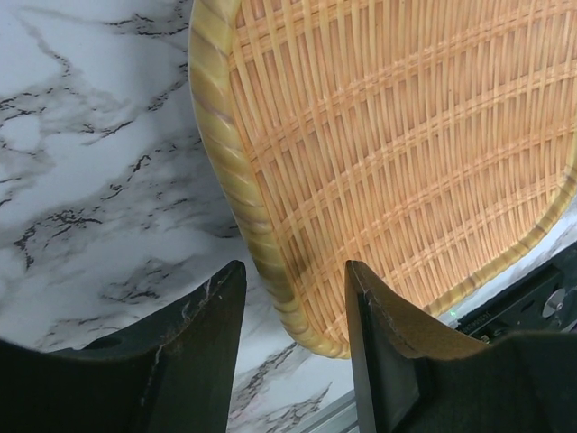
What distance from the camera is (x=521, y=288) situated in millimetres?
297

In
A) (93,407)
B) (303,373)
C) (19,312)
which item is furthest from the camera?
(303,373)

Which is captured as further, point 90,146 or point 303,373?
point 303,373

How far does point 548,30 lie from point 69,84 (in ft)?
0.634

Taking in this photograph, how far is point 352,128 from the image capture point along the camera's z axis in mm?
147

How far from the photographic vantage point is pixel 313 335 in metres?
0.165

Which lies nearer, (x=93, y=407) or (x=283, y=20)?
(x=93, y=407)

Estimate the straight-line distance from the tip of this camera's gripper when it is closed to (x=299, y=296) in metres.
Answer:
0.013

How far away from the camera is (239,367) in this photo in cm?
19.3

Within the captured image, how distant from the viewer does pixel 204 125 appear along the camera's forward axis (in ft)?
0.352

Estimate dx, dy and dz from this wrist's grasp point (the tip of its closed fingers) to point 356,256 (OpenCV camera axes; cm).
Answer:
(2.7, -0.2, 2.5)

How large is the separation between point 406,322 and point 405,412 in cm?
2.5

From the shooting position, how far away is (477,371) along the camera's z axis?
42mm

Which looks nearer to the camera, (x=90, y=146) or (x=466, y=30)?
(x=90, y=146)

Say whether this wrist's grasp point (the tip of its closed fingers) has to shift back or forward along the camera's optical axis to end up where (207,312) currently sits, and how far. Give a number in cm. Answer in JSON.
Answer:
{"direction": "back", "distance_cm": 5.2}

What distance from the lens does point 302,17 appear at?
0.121m

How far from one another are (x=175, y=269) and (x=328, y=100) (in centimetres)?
8.5

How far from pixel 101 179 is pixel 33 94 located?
29 millimetres

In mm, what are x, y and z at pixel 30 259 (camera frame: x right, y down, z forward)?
(-82, 14, 129)

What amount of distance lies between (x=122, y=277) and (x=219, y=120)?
0.243 feet

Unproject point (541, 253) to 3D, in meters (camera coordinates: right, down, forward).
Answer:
(0.197, 0.028, 0.288)

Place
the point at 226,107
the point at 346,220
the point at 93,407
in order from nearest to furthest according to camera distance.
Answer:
the point at 93,407 → the point at 226,107 → the point at 346,220

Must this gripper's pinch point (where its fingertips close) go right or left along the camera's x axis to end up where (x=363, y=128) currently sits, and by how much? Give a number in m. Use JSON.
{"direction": "right", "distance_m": 0.026}

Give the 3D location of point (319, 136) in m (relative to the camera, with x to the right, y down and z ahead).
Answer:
(0.011, -0.029, 0.141)

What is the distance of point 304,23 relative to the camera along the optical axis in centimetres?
12.2

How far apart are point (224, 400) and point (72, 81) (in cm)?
10.1

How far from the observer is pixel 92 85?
11.5 centimetres
